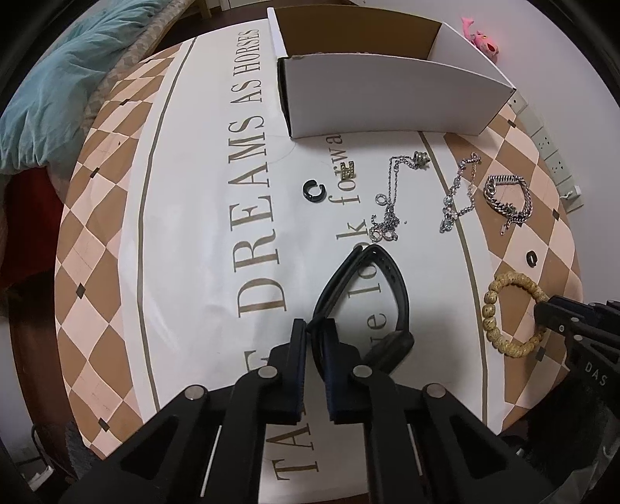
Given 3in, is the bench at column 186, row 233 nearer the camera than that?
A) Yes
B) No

B) No

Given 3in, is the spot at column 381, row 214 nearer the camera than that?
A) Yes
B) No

B) No

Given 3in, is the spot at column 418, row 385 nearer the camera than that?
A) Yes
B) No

B) No

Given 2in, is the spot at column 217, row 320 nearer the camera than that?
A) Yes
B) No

B) No

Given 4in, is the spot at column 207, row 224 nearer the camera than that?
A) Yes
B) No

B) No

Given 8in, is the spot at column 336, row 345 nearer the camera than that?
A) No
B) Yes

B) Yes

